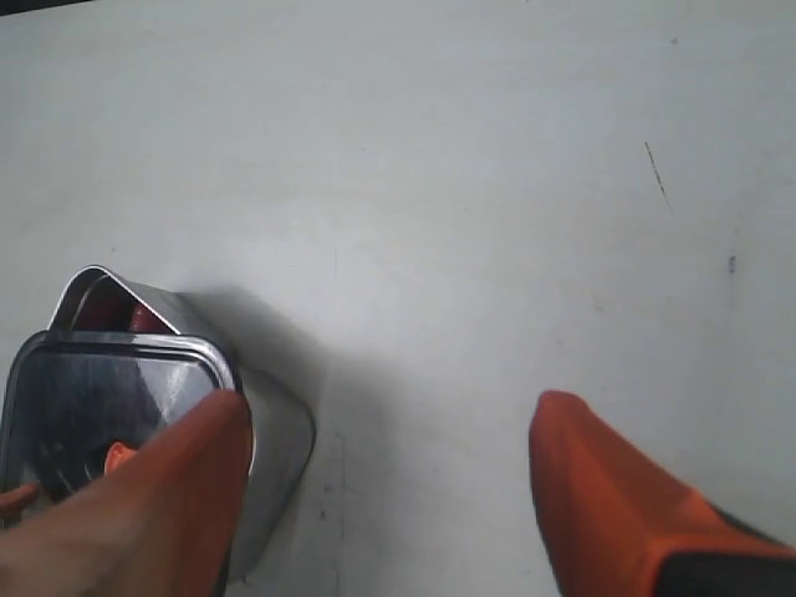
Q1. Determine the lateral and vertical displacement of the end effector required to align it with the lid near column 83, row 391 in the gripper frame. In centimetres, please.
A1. left: 19.3 centimetres and down: 13.3 centimetres

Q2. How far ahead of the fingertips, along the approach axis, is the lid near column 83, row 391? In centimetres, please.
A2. 23.9 centimetres

